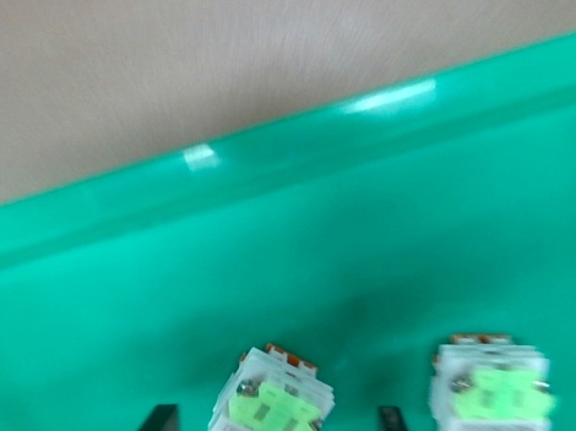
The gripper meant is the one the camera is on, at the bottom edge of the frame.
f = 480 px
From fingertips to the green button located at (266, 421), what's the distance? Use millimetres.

roughly 5 mm

